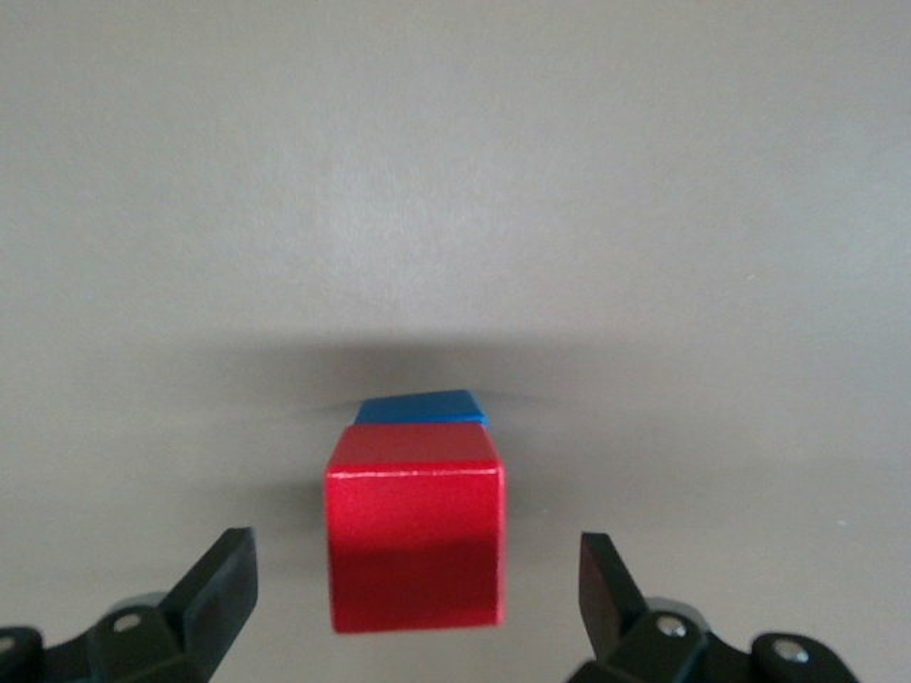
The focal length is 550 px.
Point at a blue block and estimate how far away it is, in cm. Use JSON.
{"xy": [420, 410], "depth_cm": 21.6}
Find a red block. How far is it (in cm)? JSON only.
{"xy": [414, 541], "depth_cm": 15.1}
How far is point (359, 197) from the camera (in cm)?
23.5
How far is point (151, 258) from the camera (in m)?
0.230
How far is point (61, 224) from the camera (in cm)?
22.5
